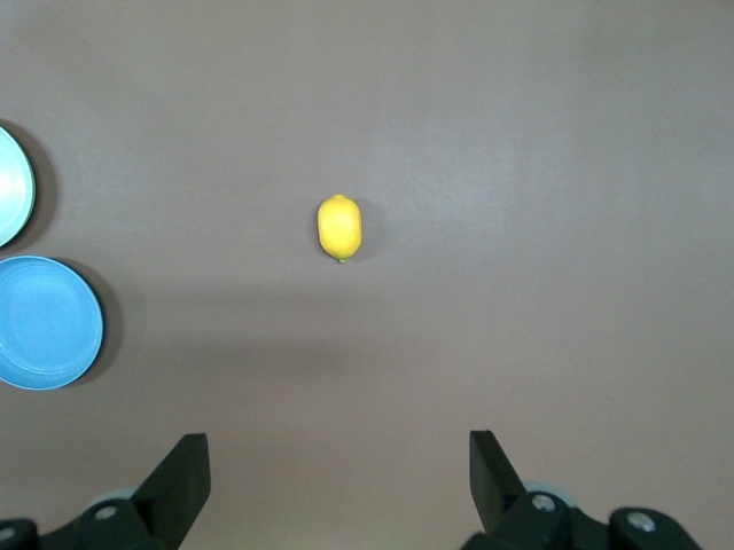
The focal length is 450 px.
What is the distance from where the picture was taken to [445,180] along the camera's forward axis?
2.040 ft

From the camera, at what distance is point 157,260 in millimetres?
646

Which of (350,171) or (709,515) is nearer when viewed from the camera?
(350,171)

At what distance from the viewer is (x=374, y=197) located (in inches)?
24.71

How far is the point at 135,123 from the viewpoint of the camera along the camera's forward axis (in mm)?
624

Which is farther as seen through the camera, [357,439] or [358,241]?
[357,439]

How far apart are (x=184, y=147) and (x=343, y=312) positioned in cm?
32.7

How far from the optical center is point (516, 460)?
665mm

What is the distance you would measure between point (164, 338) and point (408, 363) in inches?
14.39

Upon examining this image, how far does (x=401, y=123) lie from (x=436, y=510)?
57.9 cm

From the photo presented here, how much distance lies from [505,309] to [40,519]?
0.794 meters

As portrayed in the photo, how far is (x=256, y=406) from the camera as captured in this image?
66.7 cm

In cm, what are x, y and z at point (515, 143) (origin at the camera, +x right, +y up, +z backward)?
(20.2, 18.5, -61.3)

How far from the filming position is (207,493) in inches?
5.75

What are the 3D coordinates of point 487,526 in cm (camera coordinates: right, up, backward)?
(3.2, -6.8, -12.0)

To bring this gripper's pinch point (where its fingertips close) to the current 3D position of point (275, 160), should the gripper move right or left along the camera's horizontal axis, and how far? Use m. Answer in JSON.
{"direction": "left", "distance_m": 0.122}

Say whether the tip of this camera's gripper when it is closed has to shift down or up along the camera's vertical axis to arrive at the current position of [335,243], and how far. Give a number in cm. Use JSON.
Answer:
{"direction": "up", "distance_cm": 10.4}

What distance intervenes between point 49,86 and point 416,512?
0.824 meters

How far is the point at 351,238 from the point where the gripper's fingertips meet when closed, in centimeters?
43.5

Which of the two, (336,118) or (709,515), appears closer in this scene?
(336,118)

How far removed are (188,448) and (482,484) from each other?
0.090 meters

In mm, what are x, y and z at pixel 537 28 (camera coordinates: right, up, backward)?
(227, 337, -595)

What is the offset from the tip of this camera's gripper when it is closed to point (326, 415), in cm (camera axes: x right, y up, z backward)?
(-5.5, -14.9, -50.2)

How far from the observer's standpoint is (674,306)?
0.633 metres

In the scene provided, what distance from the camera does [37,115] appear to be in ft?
2.055
